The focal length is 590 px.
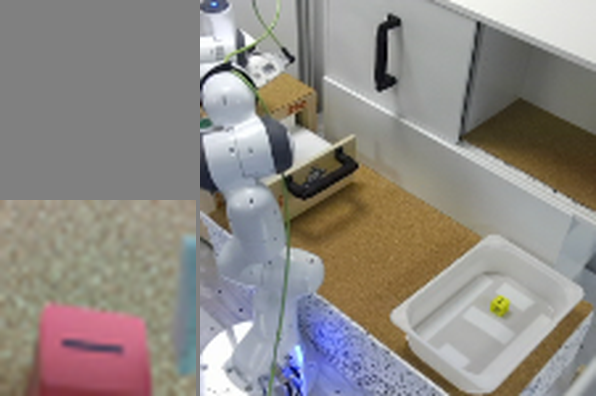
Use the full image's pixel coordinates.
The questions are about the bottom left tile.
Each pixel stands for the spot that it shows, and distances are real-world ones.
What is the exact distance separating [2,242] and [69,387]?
0.389ft

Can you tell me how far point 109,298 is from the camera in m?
0.255

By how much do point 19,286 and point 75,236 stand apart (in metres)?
0.048

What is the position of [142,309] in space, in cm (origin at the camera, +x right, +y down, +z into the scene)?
(1.9, 0.5, 25.5)

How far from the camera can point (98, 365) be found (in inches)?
6.85

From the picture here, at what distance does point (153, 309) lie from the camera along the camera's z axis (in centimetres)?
25.6

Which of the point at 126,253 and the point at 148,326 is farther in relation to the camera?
the point at 126,253

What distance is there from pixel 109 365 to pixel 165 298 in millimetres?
94

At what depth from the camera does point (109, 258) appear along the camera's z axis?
276 mm

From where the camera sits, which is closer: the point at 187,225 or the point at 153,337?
the point at 153,337

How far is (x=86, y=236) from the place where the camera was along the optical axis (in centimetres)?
28.5

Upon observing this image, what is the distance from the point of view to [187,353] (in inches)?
7.42

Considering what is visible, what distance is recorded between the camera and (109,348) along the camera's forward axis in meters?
0.180

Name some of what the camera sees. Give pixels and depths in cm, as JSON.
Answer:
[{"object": "pink block", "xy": [92, 393], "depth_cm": 17.0}]

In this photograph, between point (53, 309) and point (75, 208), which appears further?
point (75, 208)

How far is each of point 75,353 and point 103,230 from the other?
12.7 centimetres

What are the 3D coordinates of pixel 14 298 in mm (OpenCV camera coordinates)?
(-35, 0, 243)

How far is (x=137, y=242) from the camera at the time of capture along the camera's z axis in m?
0.290
